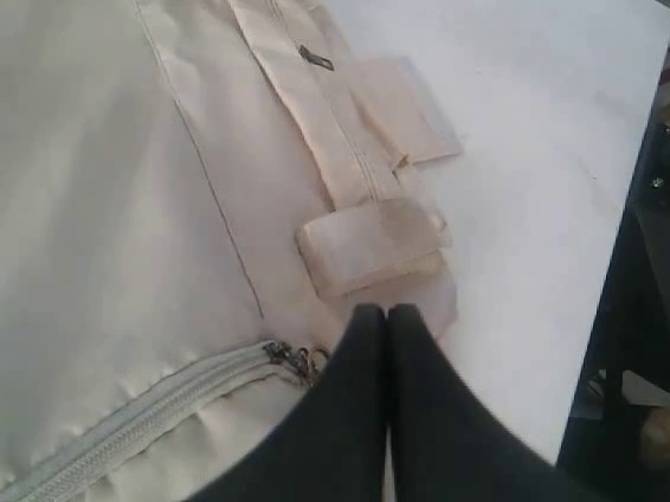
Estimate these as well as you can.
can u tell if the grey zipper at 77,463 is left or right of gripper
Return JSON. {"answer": "left"}
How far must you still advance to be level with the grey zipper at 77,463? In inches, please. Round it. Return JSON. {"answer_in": 4}
